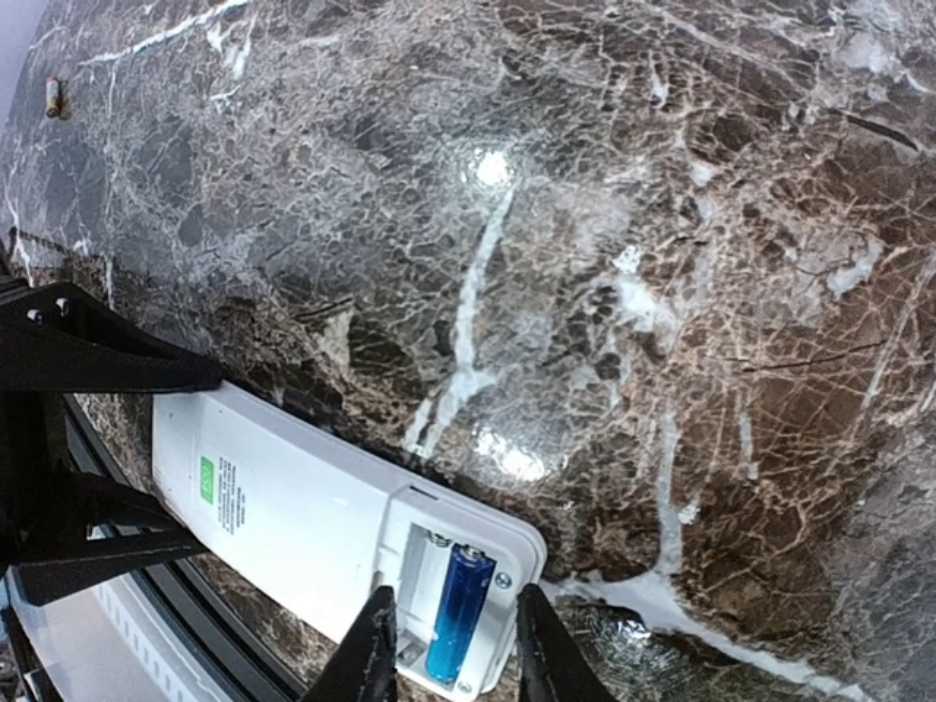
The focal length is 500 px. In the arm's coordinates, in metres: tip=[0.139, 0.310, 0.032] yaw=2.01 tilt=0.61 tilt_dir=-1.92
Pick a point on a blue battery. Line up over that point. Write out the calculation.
Blue battery: pixel (470, 574)
Going straight down, the gripper lands at: (476, 586)
Error right in the picture ≈ -0.002 m
Error up in the picture ≈ 0.003 m
Picture right, in the arm's axes = (cos(yaw), sin(yaw)) = (cos(2.01), sin(2.01)) = (-0.425, 0.905)
Picture up, in the arm's axes = (-sin(yaw), cos(yaw)) = (-0.905, -0.425)
Move = error right * picture right + error up * picture up = -0.002 * (-0.425, 0.905) + 0.003 * (-0.905, -0.425) = (-0.002, -0.003) m
New position = tip + move = (0.139, 0.310) + (-0.002, -0.003) = (0.137, 0.307) m
Length of the move = sqrt((-0.002)^2 + (-0.003)^2) = 0.004 m
Lined up already (within 0.02 m)? 0.004 < 0.02, so yes
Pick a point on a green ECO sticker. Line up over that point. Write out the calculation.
Green ECO sticker: pixel (206, 464)
Going straight down, the gripper lands at: (476, 586)
Error right in the picture ≈ -0.089 m
Error up in the picture ≈ 0.018 m
Picture right, in the arm's axes = (cos(yaw), sin(yaw)) = (cos(2.01), sin(2.01)) = (-0.425, 0.905)
Picture up, in the arm's axes = (-sin(yaw), cos(yaw)) = (-0.905, -0.425)
Move = error right * picture right + error up * picture up = -0.089 * (-0.425, 0.905) + 0.018 * (-0.905, -0.425) = (0.022, -0.088) m
New position = tip + move = (0.139, 0.310) + (0.022, -0.088) = (0.161, 0.222) m
Length of the move = sqrt(0.022^2 + (-0.088)^2) = 0.091 m
Lined up already (within 0.02 m)? 0.091 >= 0.02, so no
